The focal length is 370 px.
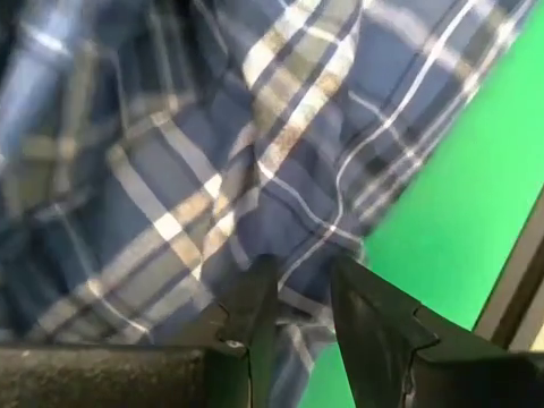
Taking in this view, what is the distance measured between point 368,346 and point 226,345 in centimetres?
3.3

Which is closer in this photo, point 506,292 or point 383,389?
point 383,389

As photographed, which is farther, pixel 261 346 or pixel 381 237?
pixel 381 237

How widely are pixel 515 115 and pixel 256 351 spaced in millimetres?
120

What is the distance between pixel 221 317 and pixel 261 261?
33mm

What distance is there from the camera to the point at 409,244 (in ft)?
0.433

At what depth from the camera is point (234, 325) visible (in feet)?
0.208

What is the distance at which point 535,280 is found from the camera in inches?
5.04

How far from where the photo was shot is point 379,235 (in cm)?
13.2

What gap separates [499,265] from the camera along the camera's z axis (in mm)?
129

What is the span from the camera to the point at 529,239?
0.420ft

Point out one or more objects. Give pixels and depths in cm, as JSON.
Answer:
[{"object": "green mat", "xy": [482, 193], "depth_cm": 12.9}]

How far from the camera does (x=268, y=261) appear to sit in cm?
9.8

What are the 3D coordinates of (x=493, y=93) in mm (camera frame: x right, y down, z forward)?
(76, -38, 128)

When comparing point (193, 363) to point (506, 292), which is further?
point (506, 292)

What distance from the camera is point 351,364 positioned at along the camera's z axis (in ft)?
0.278

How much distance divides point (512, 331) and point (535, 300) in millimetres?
13

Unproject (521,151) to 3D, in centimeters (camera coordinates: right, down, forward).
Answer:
(8.5, -1.8, 12.8)
